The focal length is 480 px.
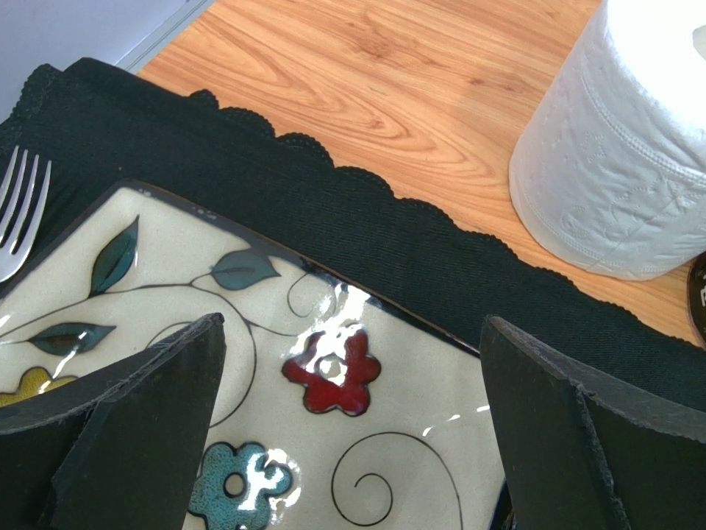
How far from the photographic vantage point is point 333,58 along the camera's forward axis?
0.30 meters

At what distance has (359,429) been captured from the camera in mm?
189

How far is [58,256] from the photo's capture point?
201mm

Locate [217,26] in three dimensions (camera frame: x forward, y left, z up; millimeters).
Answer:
(307, 87, 154)

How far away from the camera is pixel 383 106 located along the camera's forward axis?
29.0 cm

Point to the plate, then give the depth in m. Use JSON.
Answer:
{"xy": [209, 287], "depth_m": 0.208}

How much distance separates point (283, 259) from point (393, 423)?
83 mm

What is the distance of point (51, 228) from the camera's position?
0.22 meters

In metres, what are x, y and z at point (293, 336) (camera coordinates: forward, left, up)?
(0.202, 0.025, -0.030)

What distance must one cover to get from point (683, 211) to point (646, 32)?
7.2cm

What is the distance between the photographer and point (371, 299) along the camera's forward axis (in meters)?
0.20

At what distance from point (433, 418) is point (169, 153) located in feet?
0.59

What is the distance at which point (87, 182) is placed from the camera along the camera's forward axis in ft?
0.77

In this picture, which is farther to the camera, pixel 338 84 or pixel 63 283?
pixel 338 84

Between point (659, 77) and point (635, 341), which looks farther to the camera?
point (635, 341)

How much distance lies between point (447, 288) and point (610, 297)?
93 millimetres

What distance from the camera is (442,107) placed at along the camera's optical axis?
0.29m

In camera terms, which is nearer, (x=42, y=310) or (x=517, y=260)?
(x=42, y=310)
